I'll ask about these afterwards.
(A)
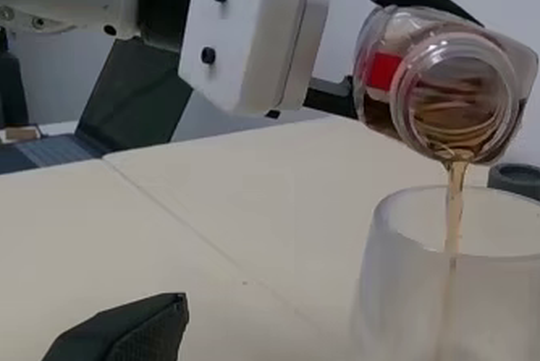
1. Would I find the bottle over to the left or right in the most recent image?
Right
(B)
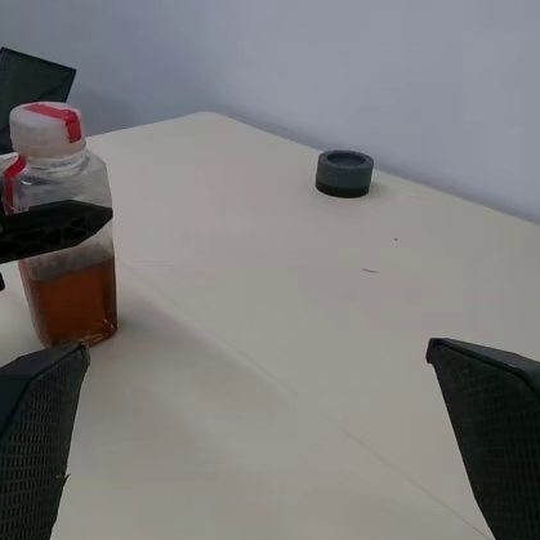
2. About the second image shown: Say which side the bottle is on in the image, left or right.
Left
